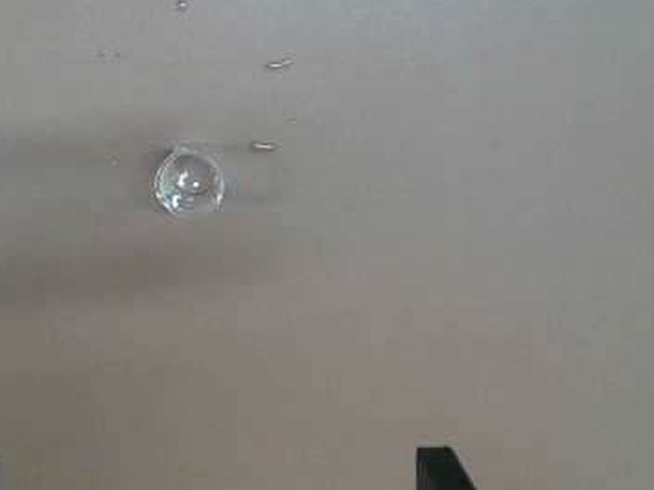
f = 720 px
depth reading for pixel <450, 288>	640 millimeters.
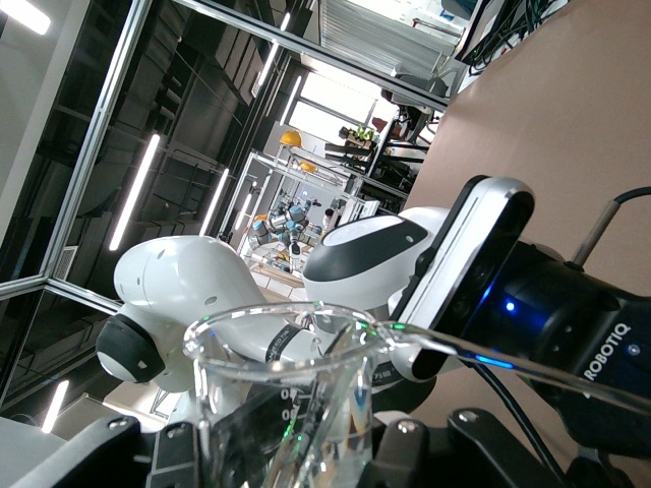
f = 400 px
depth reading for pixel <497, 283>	206 millimeters.
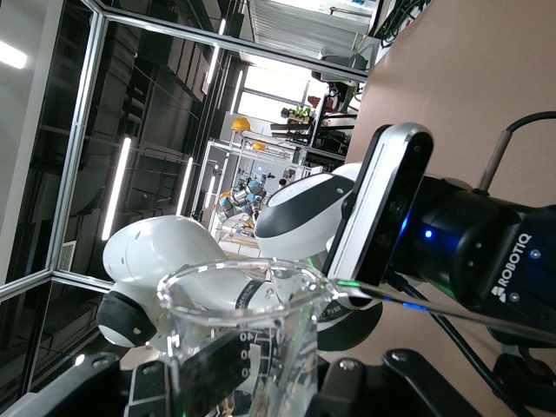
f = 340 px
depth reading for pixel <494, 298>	179 millimeters.
